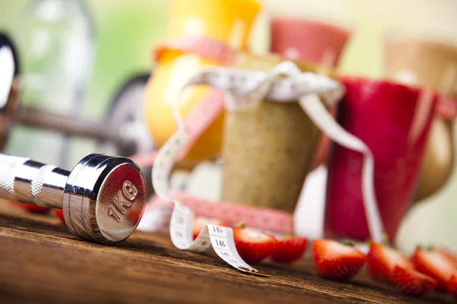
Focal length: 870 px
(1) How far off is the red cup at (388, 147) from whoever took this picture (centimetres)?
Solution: 77.5
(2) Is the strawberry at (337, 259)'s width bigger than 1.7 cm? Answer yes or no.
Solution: Yes
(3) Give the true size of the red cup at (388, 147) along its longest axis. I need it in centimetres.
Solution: 14.3
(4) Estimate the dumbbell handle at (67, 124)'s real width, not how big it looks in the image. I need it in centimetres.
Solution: 2.3
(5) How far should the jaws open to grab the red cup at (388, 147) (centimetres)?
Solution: 7.9
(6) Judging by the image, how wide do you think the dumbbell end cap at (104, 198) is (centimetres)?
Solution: 5.0
